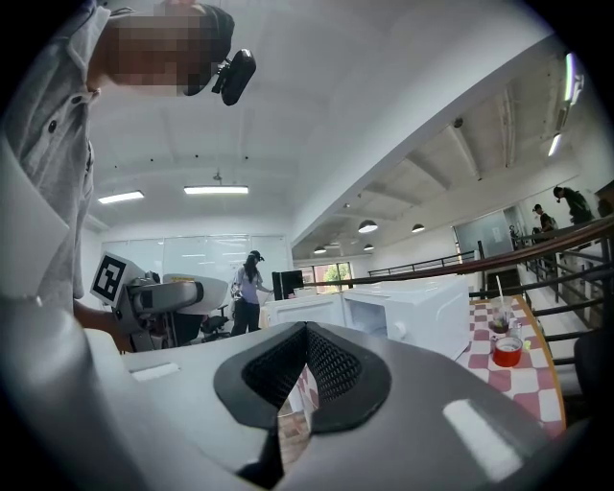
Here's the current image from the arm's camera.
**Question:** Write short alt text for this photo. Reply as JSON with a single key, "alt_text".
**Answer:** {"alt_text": "Wide-angle view past a gripper's dark textured fingertips into a bright white room, with people in the background."}

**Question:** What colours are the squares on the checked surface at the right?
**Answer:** The squares are white and a dull pinkish red.

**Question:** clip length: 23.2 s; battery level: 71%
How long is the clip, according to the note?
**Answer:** 23.2 seconds

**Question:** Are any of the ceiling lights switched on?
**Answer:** Yes, several are lit.

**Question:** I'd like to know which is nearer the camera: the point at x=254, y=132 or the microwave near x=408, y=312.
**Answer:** microwave near x=408, y=312

